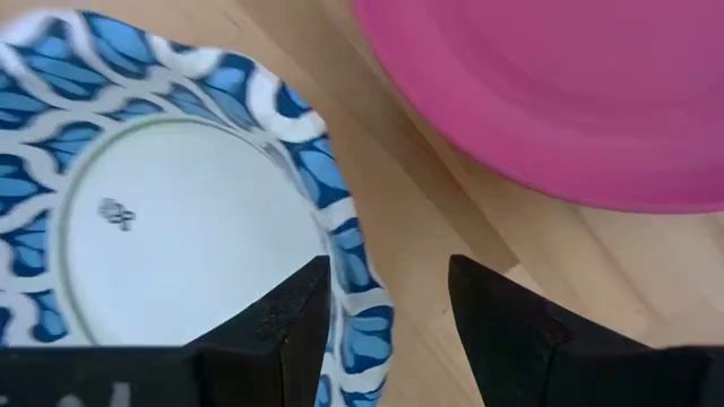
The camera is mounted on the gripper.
Input: what depth is the surface at (683, 129) at
(Unit: millimeters) Tell me briefly.
Output: Roughly 119 mm.
Input: what depth is the surface at (246, 95) at
(Unit: millimeters) Tell me briefly.
Output: Roughly 103 mm.
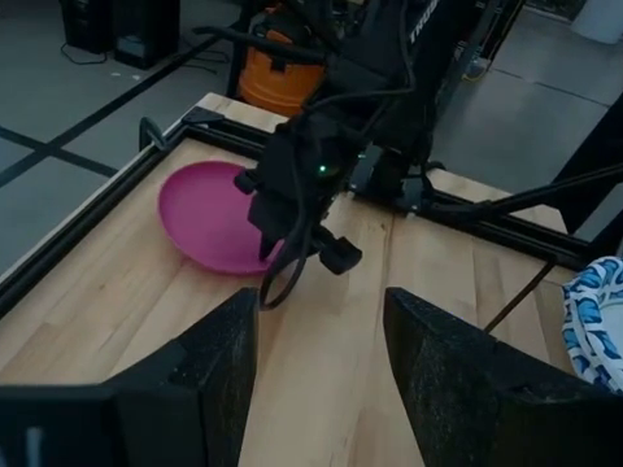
Input: what depth is the surface at (33, 359) at
(Unit: millimeters) Tell me briefly.
Output: Roughly 396 mm.
Input: what depth is the surface at (347, 113) at
(Unit: millimeters) Tell me briefly.
Output: Roughly 416 mm.
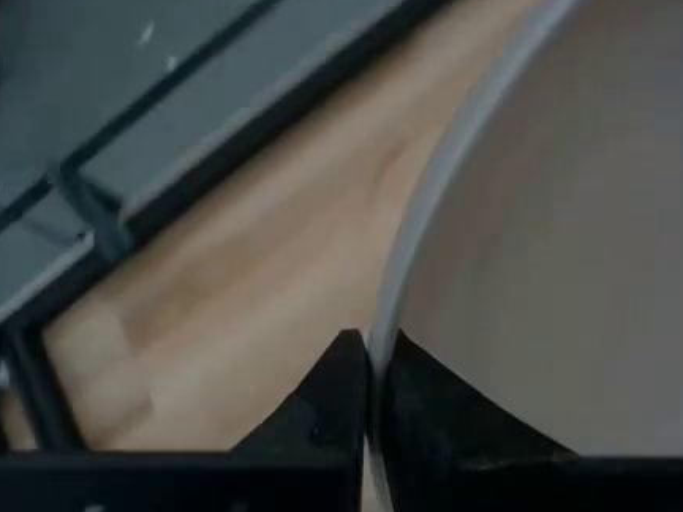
Input: what depth is the surface at (527, 242) at
(Unit: millimeters) Tell me briefly.
Output: Roughly 121 mm.
Input: what depth is the surface at (97, 130) at
(Unit: millimeters) Tell me briefly.
Output: Roughly 1582 mm.
